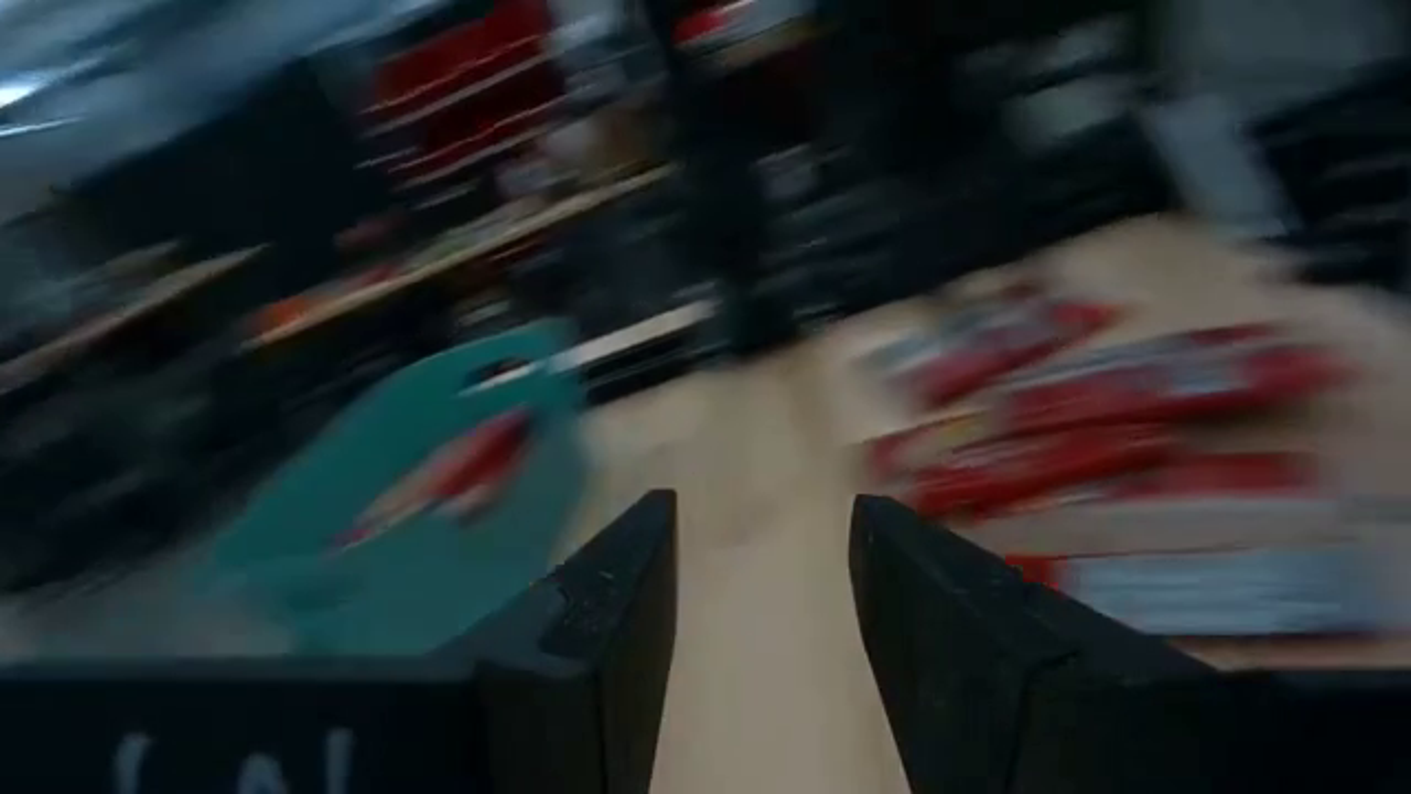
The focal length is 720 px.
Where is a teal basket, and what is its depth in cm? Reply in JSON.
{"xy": [380, 598], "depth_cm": 40.3}
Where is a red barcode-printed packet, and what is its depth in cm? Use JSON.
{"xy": [1226, 371], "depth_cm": 36.6}
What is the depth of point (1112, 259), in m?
0.574
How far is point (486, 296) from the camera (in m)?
2.944
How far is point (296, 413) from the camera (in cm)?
292.2
